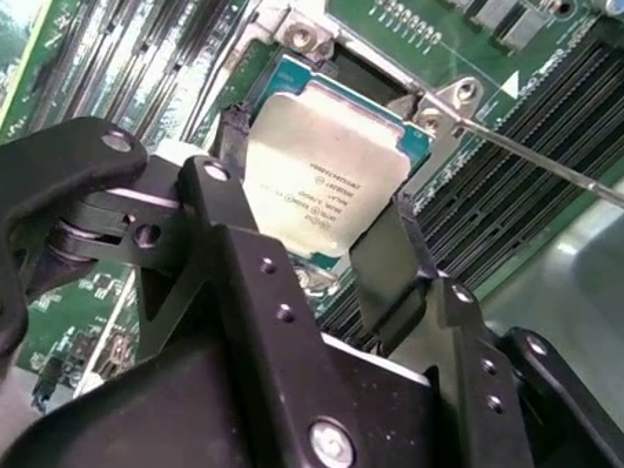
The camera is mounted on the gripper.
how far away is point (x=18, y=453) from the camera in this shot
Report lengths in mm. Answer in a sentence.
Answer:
The distance from the camera to point (x=18, y=453) is 54 mm.
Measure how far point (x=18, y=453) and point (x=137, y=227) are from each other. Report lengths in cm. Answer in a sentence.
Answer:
Taking depth into account, point (x=18, y=453) and point (x=137, y=227) are 5.5 cm apart.
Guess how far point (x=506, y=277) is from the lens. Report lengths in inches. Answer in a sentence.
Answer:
Seen from the camera, point (x=506, y=277) lies at a depth of 8.1 in.
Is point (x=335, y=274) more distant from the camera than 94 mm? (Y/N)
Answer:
Y
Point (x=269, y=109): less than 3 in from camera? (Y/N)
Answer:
N
